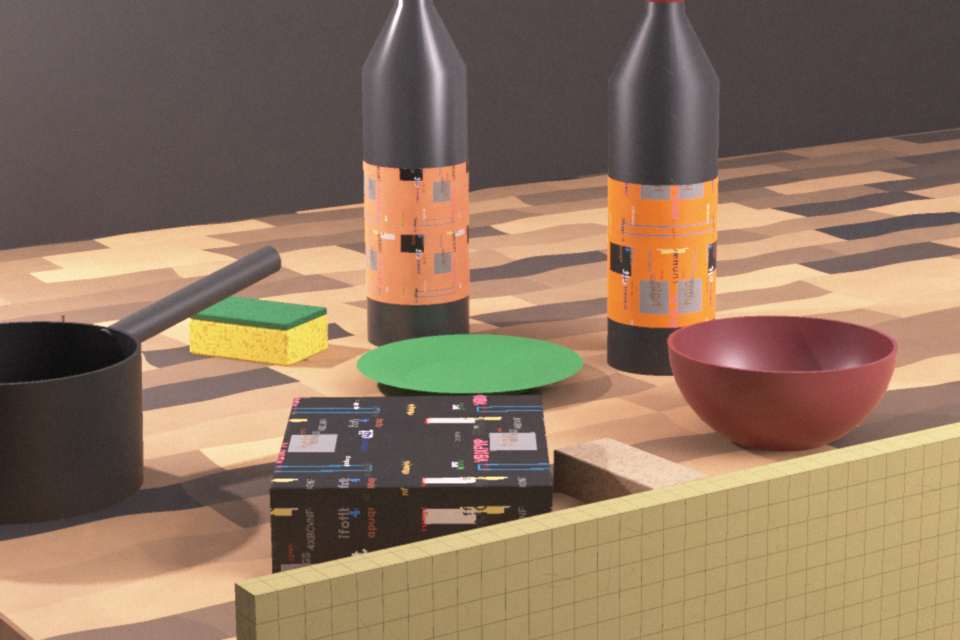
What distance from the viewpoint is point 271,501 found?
52.99 inches

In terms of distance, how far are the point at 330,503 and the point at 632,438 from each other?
13.85 inches

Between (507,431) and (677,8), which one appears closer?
(507,431)

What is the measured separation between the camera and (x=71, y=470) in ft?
4.805

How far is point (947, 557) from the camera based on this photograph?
4.000 ft

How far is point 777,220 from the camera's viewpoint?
240.7 centimetres

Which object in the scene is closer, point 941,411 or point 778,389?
point 778,389

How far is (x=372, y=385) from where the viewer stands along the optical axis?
1779 mm

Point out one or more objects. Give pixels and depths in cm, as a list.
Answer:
- bowl (778, 396): 154.6 cm
- sponge (259, 331): 184.0 cm

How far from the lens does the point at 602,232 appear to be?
2.353 m

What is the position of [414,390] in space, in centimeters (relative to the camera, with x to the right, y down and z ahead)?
(-5.1, 5.5, 174.4)

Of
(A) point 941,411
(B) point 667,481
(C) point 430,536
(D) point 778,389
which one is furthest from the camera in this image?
(A) point 941,411

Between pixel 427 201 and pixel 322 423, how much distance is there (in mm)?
418

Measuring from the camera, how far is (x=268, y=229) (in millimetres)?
2382

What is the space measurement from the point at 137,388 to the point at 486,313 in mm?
554

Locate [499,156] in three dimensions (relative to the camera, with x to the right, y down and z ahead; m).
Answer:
(0.023, -0.190, 2.607)

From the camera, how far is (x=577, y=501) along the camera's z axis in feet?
4.907

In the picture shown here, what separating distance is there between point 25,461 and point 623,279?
54.9cm
